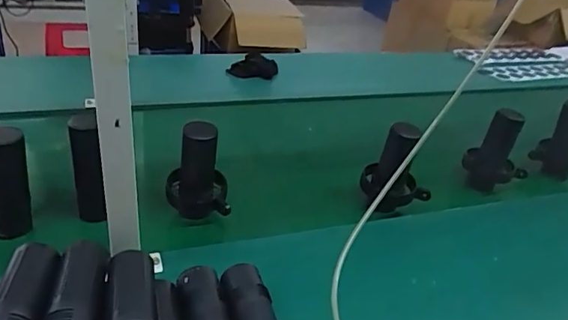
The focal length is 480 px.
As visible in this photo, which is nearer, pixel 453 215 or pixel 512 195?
pixel 453 215

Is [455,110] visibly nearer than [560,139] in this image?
No

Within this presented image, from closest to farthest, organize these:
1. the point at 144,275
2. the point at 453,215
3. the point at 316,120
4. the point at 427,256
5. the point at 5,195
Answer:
the point at 144,275 < the point at 5,195 < the point at 427,256 < the point at 453,215 < the point at 316,120

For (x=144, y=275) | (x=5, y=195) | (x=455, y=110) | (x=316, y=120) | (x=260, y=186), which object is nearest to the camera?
(x=144, y=275)

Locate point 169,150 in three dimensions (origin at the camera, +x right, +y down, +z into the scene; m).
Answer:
(-0.319, -0.028, 1.334)

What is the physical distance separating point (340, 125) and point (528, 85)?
78.3 cm

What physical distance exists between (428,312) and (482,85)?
47.56 inches

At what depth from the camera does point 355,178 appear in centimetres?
91.2

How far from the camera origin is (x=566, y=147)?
106.9 cm

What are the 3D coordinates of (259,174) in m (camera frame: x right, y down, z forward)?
(-0.052, 0.030, 1.026)

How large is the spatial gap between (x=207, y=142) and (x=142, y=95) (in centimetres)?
51.6

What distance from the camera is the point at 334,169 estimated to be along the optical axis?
3.166 feet

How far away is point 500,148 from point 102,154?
776 millimetres

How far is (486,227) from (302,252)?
33.1 centimetres

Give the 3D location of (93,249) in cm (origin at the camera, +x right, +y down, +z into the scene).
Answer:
(-23.6, 11.0, 59.3)

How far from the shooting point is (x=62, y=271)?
0.582 meters

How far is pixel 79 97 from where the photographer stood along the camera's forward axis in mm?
1160

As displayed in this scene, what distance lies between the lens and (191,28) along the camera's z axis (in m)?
2.564

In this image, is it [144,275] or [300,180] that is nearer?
[144,275]

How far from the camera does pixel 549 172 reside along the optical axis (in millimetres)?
1090

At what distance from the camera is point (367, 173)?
2.944ft

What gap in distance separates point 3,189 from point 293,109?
77.4cm

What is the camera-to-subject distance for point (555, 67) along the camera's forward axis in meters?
1.820
